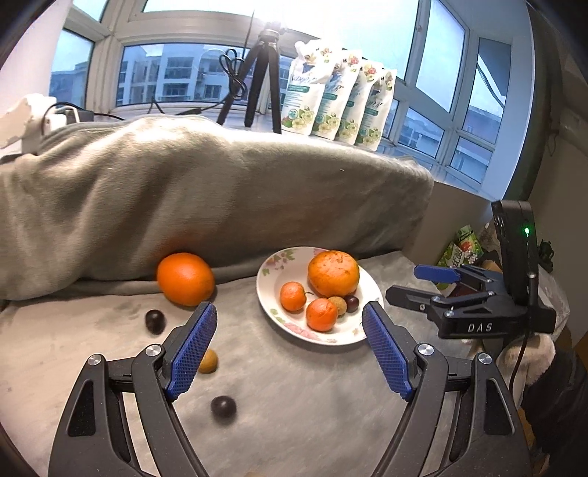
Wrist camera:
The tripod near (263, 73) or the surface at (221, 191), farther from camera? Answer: In terms of distance to the camera, between the tripod near (263, 73) and the surface at (221, 191) the larger belongs to the tripod near (263, 73).
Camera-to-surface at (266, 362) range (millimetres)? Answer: From the viewpoint of this photo, the surface at (266, 362) is 223 millimeters away.
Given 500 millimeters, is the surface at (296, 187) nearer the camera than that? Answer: yes
